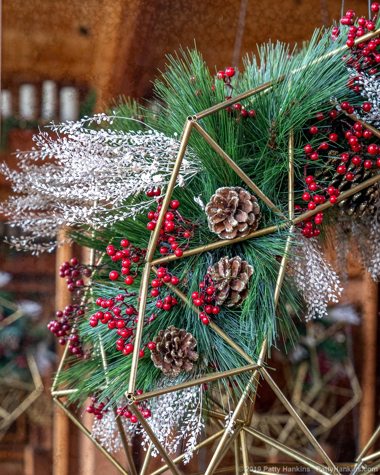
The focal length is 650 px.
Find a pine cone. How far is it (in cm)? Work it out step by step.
Pixel: (232, 213)
Edge pixels: (205, 211), (259, 213)
Size in the image = √((259 − 205)² + (213 − 211)²) = 54 px
Actual size ≈ 6.7 cm
Depth = focal length × actual size ÷ size in the image = 650 × 6.7 ÷ 54 = 80.6 cm
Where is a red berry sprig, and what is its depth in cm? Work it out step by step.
Pixel: (172, 229)
Edge pixels: (160, 202), (181, 255)
Size in the image = √((181 − 160)² + (255 − 202)²) = 57 px
Actual size ≈ 7.4 cm
Depth = focal length × actual size ÷ size in the image = 650 × 7.4 ÷ 57 = 84.4 cm
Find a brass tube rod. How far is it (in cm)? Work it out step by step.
Pixel: (169, 189)
Edge pixels: (148, 261), (189, 119)
Size in the image = √((189 − 148)² + (261 − 119)²) = 148 px
Actual size ≈ 17.6 cm
Depth = focal length × actual size ÷ size in the image = 650 × 17.6 ÷ 148 = 77.3 cm
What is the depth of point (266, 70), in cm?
89.9
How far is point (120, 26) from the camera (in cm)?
119.8
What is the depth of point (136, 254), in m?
0.83
